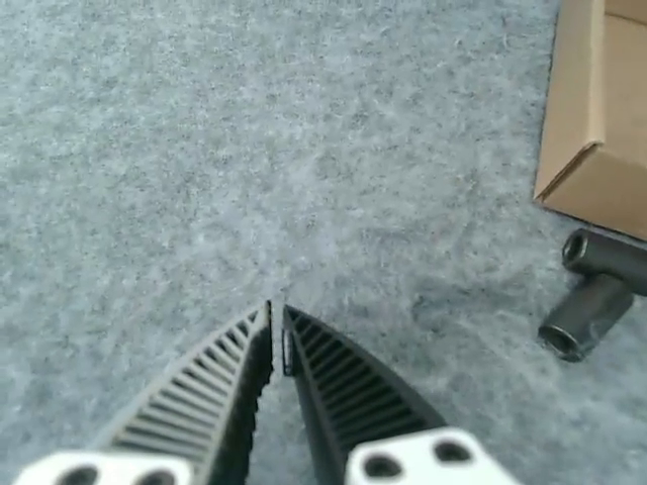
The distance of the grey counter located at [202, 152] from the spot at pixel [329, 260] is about 7.9 centimetres.
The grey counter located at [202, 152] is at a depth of 20.9 centimetres.
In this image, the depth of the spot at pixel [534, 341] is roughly 17.4 centimetres.
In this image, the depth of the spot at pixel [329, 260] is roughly 18.7 centimetres.
